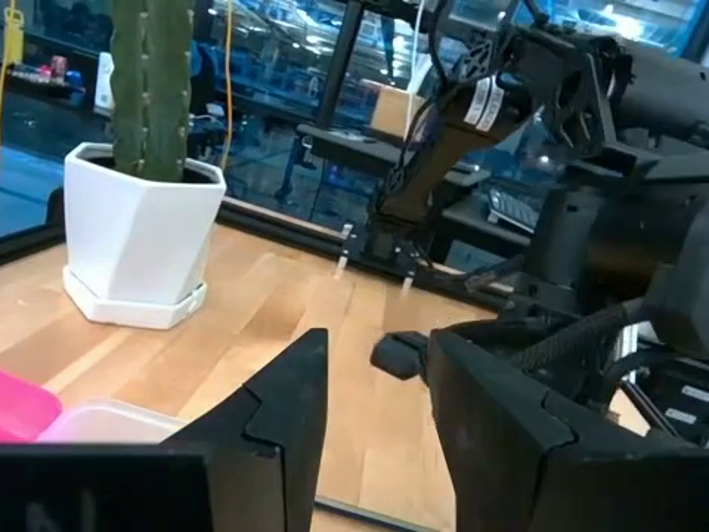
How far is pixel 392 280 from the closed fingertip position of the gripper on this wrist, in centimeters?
65.6

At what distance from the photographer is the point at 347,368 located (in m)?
0.474

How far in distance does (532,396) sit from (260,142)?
11.611 ft

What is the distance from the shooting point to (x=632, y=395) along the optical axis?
62.9 centimetres

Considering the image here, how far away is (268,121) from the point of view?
338.2 cm

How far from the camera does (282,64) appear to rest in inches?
129.23

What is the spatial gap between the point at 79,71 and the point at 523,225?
7.417 ft

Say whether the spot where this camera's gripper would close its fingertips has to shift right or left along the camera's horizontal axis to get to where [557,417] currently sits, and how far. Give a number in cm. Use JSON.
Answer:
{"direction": "right", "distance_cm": 2.2}

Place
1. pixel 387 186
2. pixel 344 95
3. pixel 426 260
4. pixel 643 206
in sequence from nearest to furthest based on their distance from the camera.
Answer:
pixel 643 206 < pixel 387 186 < pixel 426 260 < pixel 344 95

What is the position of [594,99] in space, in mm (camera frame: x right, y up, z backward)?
(114, 79, -231)

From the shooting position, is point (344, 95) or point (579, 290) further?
point (344, 95)

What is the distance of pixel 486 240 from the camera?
3.769 ft

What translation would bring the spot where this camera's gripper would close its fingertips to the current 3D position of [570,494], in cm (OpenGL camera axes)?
(1.8, -0.5, 5.7)

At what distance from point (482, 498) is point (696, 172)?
0.172m

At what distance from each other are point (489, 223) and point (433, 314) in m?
0.557

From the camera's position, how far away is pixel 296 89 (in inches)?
131.01

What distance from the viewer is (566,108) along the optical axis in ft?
0.836

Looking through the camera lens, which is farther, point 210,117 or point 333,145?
point 210,117

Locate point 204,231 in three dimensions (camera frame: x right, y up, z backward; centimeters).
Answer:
(-13.4, 3.1, -42.1)

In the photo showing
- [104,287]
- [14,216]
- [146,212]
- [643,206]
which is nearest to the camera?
[643,206]

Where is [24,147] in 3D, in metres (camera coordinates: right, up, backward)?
(-2.448, 0.881, -3.430)

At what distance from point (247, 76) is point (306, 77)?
0.413 m

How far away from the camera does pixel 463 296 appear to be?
0.773m

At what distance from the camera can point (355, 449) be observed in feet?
1.192

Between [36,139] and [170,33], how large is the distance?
3814mm

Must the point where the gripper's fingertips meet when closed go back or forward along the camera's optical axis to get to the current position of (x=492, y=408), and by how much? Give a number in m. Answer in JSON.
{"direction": "back", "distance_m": 0.039}

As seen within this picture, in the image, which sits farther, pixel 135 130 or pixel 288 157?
pixel 288 157
